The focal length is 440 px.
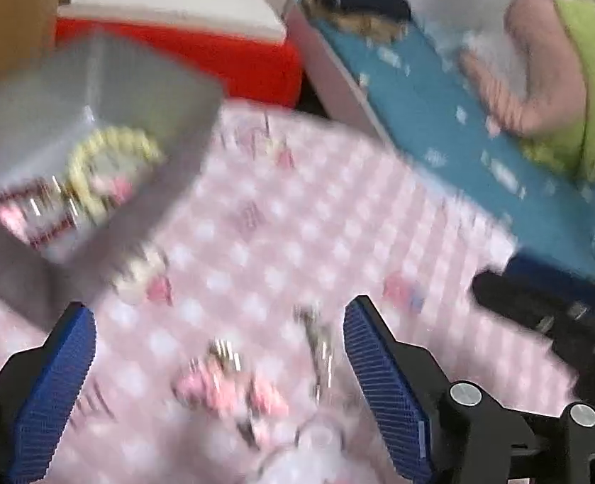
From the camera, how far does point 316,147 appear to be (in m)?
0.337

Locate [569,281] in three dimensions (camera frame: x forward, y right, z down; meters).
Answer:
(0.186, 0.136, 0.022)

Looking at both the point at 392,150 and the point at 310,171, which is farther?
the point at 392,150

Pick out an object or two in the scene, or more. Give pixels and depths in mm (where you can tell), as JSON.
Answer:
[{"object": "pale yellow beaded bracelet", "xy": [110, 162]}, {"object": "red storage bench", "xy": [181, 42], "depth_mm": 1069}, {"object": "teal cover", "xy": [450, 127], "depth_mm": 1148}, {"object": "grey box", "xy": [74, 155], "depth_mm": 230}]

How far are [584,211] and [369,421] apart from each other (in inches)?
55.92

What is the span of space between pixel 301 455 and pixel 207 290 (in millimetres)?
98

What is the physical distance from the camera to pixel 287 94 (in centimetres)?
134.2

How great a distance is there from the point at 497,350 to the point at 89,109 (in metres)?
0.329

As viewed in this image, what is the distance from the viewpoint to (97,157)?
0.238 metres

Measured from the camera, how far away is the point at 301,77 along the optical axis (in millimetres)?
1307

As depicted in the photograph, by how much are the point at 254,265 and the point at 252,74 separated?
1116 mm

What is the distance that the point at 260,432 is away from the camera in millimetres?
190

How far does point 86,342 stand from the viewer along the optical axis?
101 mm

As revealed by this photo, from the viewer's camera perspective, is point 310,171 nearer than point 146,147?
No

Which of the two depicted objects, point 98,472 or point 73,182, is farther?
point 73,182

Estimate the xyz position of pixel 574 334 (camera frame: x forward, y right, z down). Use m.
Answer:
(0.130, 0.099, 0.034)

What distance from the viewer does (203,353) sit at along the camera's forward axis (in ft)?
0.666

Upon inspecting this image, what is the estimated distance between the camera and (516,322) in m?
0.154
